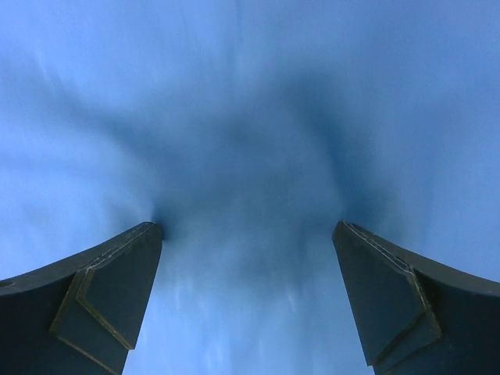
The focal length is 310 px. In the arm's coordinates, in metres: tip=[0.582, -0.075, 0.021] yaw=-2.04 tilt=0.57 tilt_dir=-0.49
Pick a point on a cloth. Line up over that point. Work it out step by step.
Cloth: pixel (250, 102)
Spot straight below the gripper: (241, 224)
Error right in the image ~ 0.004 m
Error up in the image ~ 0.059 m
Image right, in the arm's axes = (cos(yaw), sin(yaw)) = (cos(-2.04), sin(-2.04)) = (-0.452, -0.892)
Image up, in the arm's axes = (-sin(yaw), cos(yaw)) = (0.892, -0.452)
Move = error right * image right + error up * image up = 0.004 * (-0.452, -0.892) + 0.059 * (0.892, -0.452) = (0.051, -0.030) m
Target = tip + move = (0.582, -0.075) + (0.051, -0.030) = (0.633, -0.105) m
Length of the move = sqrt(0.051**2 + (-0.030)**2) = 0.059 m
Lined up already (within 0.02 m)? 0.059 >= 0.02, so no
